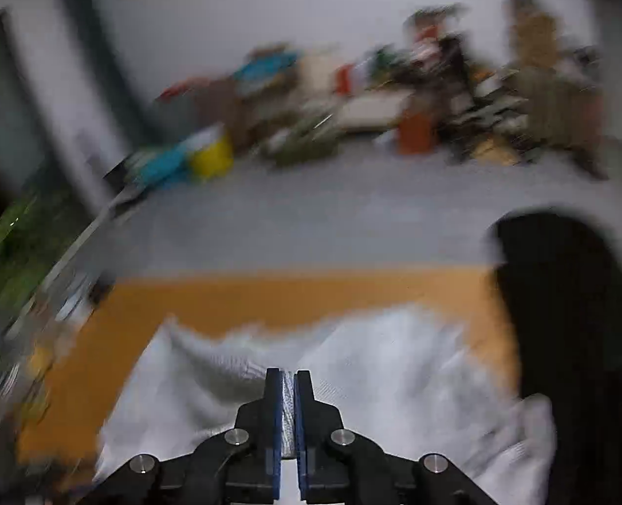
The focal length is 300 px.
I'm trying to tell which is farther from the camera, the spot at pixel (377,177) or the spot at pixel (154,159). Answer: spot at pixel (154,159)
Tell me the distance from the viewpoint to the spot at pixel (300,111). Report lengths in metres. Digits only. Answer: 1.81
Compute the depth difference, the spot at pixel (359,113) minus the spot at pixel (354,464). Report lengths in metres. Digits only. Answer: 1.93
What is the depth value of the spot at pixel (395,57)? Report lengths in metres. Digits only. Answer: 1.70
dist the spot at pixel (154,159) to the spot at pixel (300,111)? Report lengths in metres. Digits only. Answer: 1.15
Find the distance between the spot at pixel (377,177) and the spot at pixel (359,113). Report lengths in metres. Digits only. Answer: 0.83
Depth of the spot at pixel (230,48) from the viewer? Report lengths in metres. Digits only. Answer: 1.88
